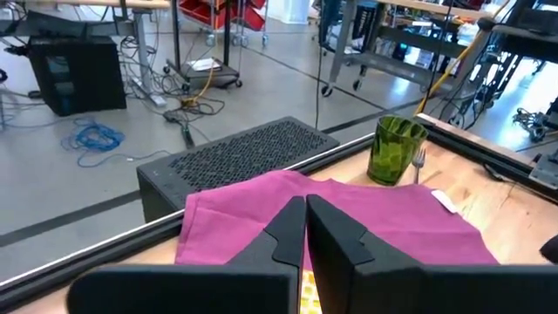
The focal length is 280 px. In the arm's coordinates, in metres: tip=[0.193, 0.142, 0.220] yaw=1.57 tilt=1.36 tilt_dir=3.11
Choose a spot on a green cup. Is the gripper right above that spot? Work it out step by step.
Green cup: pixel (399, 136)
Going straight down, the gripper lands: below the picture
Gap right in the picture ~ 0.219 m
Gap up in the picture ~ 0.366 m
Picture right, in the arm's axes = (cos(yaw), sin(yaw)) = (cos(1.57), sin(1.57)) = (0.001, 1.000)
Picture up, in the arm's axes = (-sin(yaw), cos(yaw)) = (-1.000, 0.001)
Move = gap right * picture right + gap up * picture up = 0.219 * (0.001, 1.000) + 0.366 * (-1.000, 0.001) = (-0.366, 0.219) m
Target = tip + move = (0.193, 0.142) + (-0.366, 0.219) = (-0.173, 0.361) m
Length of the move = sqrt((-0.366)**2 + 0.219**2) = 0.427 m
Lined up (within 0.02 m)? 0.427 >= 0.02, so no
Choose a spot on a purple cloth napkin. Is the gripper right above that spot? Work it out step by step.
Purple cloth napkin: pixel (231, 210)
Going straight down, the gripper lands: below the picture
Gap right in the picture ~ -0.057 m
Gap up in the picture ~ 0.234 m
Picture right, in the arm's axes = (cos(yaw), sin(yaw)) = (cos(1.57), sin(1.57)) = (0.001, 1.000)
Picture up, in the arm's axes = (-sin(yaw), cos(yaw)) = (-1.000, 0.001)
Move = gap right * picture right + gap up * picture up = -0.057 * (0.001, 1.000) + 0.234 * (-1.000, 0.001) = (-0.234, -0.057) m
Target = tip + move = (0.193, 0.142) + (-0.234, -0.057) = (-0.041, 0.085) m
Length of the move = sqrt((-0.234)**2 + (-0.057)**2) = 0.241 m
Lined up (within 0.02 m)? 0.241 >= 0.02, so no
